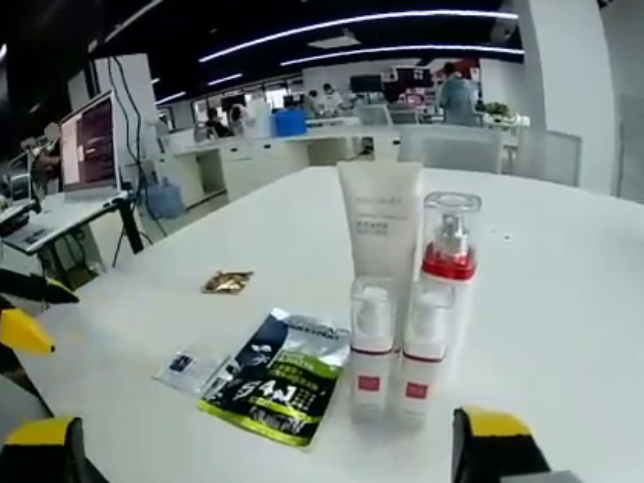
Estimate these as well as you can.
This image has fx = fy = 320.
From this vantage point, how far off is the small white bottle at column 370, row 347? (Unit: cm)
19.5cm.
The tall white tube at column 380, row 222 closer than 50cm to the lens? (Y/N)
Y.
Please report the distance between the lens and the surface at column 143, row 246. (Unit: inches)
31.5in.
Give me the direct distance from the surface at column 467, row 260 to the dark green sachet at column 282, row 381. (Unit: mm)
190mm.
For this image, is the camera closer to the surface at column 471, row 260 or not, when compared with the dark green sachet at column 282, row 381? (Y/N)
Y.
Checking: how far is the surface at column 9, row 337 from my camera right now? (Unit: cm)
14.6cm.
